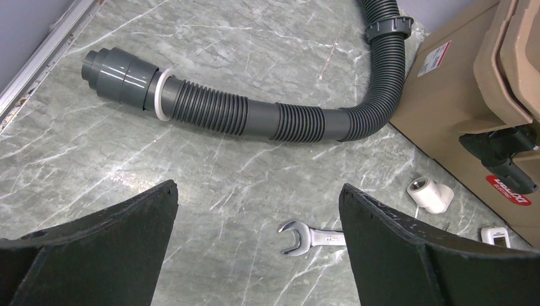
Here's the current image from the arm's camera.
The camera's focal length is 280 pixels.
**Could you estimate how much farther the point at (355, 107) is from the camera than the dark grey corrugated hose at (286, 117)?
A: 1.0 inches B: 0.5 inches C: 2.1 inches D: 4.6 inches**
C

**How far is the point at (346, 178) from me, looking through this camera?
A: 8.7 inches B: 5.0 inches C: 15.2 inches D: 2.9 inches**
C

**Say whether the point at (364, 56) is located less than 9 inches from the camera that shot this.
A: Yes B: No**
B

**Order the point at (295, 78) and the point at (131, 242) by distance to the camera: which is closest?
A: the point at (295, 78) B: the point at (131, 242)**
B

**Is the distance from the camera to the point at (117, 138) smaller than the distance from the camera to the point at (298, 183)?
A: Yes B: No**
A

